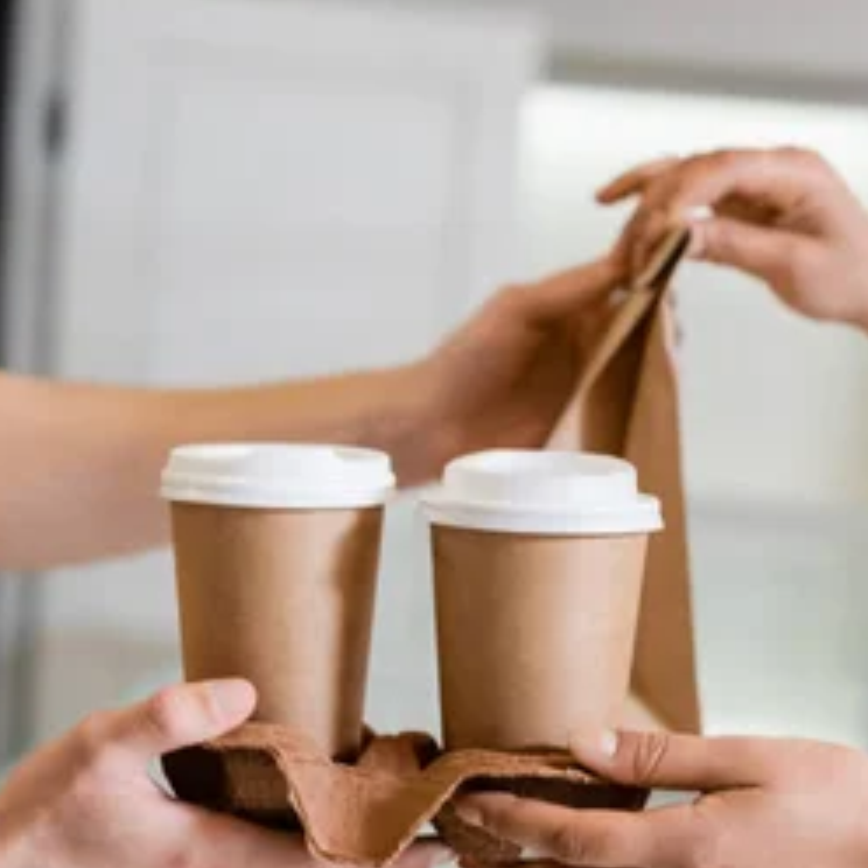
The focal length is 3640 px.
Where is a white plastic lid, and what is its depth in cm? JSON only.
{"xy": [544, 495], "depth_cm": 140.6}
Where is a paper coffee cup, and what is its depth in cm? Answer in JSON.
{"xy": [281, 575], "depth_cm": 142.4}
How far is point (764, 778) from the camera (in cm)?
145.3
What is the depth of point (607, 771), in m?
1.428
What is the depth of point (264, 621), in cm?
143.1
